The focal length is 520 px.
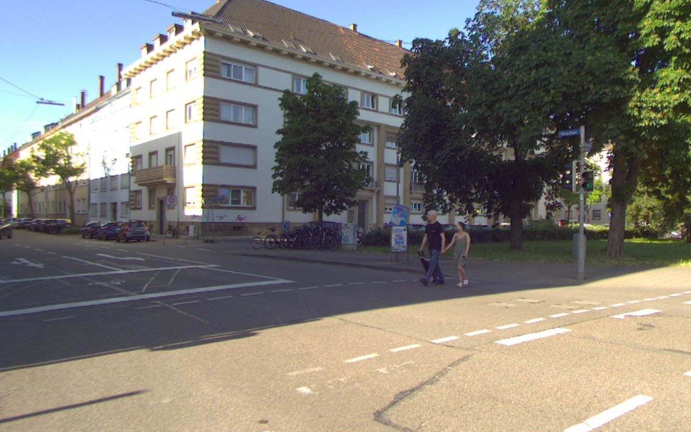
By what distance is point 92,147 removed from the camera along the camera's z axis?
60.3 meters

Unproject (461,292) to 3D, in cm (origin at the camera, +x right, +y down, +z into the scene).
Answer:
(242, 153, 1062)

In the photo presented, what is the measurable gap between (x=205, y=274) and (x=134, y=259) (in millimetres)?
6555

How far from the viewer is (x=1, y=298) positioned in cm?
1096

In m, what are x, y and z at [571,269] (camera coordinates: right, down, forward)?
(6.85, 1.55, 15.29)

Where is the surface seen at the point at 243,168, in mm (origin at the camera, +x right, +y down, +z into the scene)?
(-7803, -3527, 40215)

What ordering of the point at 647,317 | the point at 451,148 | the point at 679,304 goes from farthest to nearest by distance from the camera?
the point at 451,148
the point at 679,304
the point at 647,317

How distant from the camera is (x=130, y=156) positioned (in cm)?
5024

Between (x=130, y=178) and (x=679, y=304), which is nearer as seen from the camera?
(x=679, y=304)

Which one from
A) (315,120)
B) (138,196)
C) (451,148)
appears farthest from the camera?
(138,196)

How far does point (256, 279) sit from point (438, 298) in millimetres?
5013

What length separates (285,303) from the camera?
9.31 metres

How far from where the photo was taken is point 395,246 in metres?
18.5

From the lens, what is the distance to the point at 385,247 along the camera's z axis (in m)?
23.2

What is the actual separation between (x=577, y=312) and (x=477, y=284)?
3.95m

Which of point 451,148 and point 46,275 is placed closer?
point 46,275

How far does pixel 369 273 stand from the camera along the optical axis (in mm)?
14468

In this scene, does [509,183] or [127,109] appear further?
[127,109]

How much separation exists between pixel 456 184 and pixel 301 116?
972 cm

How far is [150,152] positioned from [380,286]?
39821 millimetres

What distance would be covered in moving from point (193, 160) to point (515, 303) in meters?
33.7

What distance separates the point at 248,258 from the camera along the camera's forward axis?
21146 millimetres

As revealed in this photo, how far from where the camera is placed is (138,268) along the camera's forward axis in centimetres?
1606
